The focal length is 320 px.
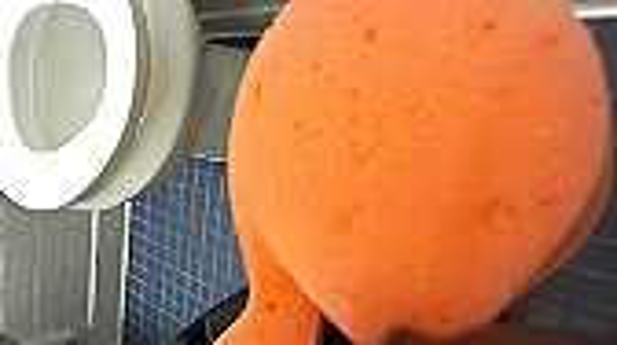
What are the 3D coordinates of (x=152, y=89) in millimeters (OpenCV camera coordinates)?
(-164, -95, 356)

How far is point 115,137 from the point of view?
360 mm

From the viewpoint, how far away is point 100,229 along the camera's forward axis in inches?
41.26

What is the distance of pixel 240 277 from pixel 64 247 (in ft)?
1.891

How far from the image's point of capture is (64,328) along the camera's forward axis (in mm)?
1020

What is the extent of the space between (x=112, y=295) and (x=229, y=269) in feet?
1.833

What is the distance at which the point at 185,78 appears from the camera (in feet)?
1.165

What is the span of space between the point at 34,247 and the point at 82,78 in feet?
1.938

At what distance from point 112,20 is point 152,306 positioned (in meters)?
0.982

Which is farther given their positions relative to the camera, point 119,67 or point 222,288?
point 222,288

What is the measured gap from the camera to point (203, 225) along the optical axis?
3.009ft

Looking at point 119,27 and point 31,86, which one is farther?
point 31,86

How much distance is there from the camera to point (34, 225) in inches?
35.03

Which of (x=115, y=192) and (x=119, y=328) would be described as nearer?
(x=115, y=192)

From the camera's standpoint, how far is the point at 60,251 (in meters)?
0.963

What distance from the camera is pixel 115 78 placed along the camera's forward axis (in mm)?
350

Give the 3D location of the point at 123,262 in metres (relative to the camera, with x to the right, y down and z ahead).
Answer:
(-0.624, 0.308, 1.128)

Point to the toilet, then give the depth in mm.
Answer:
(134, 137), 370 mm
